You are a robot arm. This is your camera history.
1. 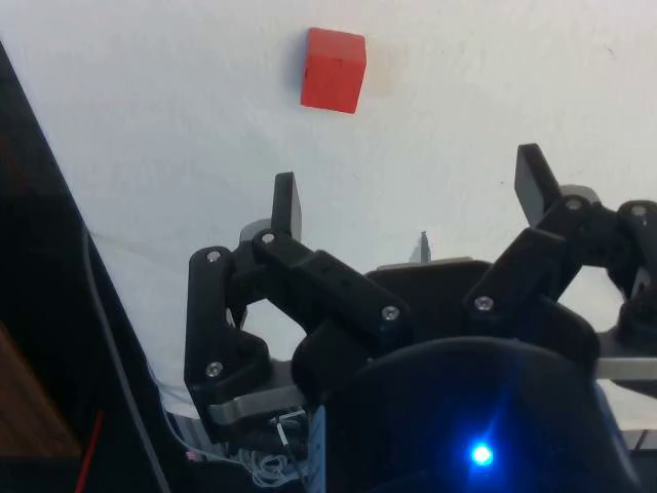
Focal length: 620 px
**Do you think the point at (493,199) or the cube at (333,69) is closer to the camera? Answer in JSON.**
{"result": "cube at (333,69)"}

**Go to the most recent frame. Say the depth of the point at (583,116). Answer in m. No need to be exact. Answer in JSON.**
{"result_m": 0.60}

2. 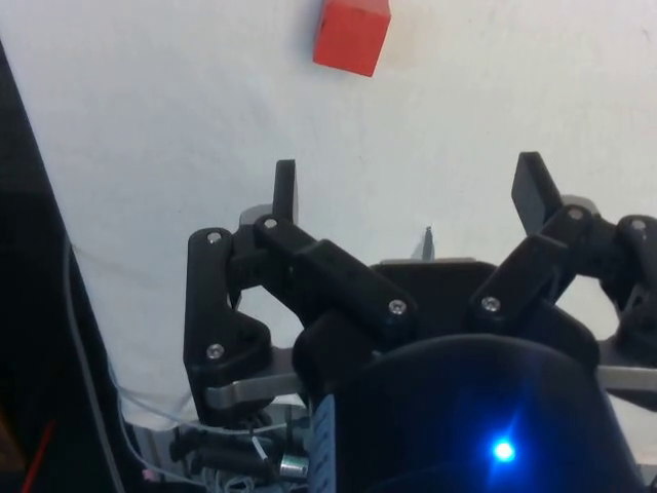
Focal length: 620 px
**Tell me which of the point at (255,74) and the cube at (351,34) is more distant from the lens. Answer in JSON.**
{"result": "point at (255,74)"}

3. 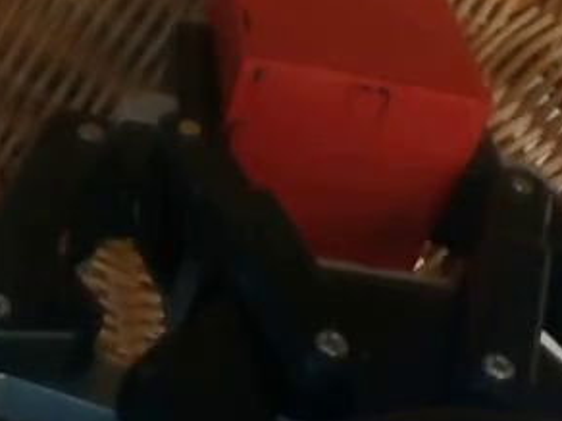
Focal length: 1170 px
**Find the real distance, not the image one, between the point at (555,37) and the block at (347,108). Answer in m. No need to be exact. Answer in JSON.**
{"result_m": 0.13}

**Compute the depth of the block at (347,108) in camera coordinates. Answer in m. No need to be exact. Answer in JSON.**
{"result_m": 0.19}

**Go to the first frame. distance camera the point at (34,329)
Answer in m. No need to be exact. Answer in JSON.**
{"result_m": 1.55}

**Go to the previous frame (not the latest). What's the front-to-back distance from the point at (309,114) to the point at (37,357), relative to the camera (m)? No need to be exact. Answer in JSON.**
{"result_m": 0.90}

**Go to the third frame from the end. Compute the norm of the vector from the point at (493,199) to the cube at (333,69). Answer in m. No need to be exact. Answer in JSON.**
{"result_m": 0.25}

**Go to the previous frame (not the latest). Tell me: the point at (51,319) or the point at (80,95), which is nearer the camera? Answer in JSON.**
{"result": "point at (80,95)"}

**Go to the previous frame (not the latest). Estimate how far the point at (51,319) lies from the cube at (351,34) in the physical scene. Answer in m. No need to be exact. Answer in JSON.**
{"result_m": 1.29}

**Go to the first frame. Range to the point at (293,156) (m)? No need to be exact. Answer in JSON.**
{"result_m": 0.64}

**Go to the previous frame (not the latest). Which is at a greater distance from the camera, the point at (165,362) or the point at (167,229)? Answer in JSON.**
{"result": "point at (165,362)"}

